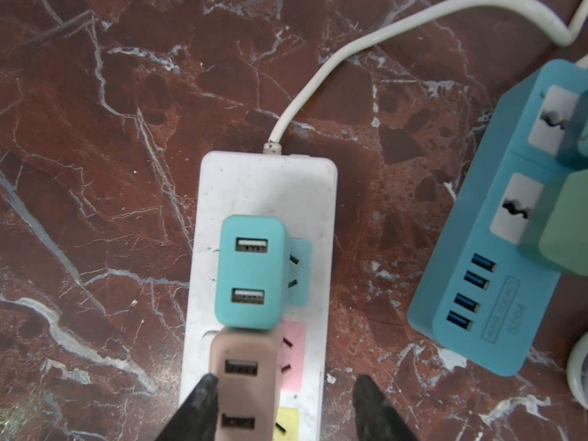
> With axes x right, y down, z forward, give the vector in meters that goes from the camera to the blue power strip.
(0.109, 0.024, 0.141)
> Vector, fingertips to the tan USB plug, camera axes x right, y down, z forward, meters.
(-0.013, 0.008, 0.005)
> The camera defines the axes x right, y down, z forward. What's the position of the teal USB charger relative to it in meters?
(-0.012, 0.014, 0.102)
